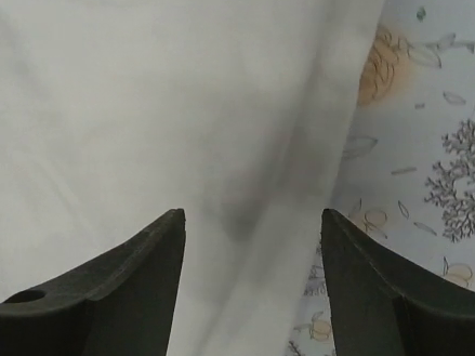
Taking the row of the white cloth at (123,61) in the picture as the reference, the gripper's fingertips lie below it.
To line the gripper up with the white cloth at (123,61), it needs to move 2.1 inches left.
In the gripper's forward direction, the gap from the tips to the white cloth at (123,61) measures 2.4 inches.
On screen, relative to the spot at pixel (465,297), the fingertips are higher.
